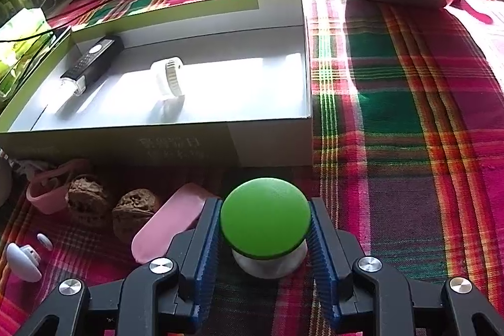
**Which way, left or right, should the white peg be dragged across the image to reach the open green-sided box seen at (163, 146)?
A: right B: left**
A

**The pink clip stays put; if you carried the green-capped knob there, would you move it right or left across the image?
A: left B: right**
A

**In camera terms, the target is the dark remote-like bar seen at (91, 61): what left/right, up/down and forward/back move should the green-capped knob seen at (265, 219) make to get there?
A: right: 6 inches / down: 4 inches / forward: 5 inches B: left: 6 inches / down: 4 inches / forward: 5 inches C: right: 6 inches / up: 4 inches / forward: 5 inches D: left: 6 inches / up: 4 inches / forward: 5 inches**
D

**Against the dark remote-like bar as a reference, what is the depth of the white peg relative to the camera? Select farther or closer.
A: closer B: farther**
A

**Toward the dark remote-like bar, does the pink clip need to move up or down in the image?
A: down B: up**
B

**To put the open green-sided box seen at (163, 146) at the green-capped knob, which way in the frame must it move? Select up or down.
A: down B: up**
A

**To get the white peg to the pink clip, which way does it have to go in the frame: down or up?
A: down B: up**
B

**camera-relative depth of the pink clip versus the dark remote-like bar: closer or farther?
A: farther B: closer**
B

